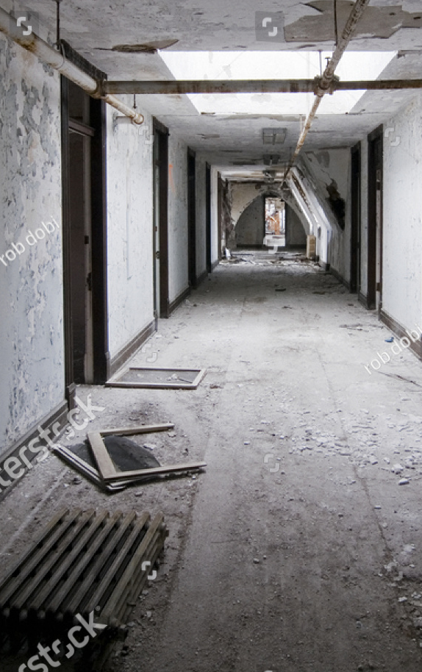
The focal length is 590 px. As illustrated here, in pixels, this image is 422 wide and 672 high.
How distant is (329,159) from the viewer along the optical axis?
10581 mm

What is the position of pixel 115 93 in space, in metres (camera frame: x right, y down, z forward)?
(-0.69, -1.77, 4.24)

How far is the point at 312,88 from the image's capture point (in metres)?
4.13

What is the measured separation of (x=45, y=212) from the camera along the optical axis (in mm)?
3793

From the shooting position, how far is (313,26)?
348 cm

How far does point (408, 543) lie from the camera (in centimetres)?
266

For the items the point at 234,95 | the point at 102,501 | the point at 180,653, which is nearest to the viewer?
the point at 180,653

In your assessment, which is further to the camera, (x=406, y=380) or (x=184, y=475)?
(x=406, y=380)

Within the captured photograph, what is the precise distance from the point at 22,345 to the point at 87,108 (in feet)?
7.84

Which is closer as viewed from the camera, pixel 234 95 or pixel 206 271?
pixel 234 95

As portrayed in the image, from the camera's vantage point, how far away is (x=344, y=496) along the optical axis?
122 inches

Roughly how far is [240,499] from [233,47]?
294 centimetres

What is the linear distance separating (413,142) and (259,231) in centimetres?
1777

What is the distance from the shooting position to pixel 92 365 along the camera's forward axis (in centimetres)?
530

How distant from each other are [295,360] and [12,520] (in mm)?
3360

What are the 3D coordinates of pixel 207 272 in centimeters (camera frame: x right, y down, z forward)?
(-6, -148, 1350)

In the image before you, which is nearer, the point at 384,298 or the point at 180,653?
the point at 180,653

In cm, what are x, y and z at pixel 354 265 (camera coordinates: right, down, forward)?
(252, -125, 1016)

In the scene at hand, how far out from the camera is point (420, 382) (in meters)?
5.03

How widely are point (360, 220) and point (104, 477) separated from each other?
739 cm

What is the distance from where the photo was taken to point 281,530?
2.84m

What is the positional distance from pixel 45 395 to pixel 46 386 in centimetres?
6

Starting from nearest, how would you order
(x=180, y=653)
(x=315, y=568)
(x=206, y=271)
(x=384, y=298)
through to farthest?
(x=180, y=653) → (x=315, y=568) → (x=384, y=298) → (x=206, y=271)
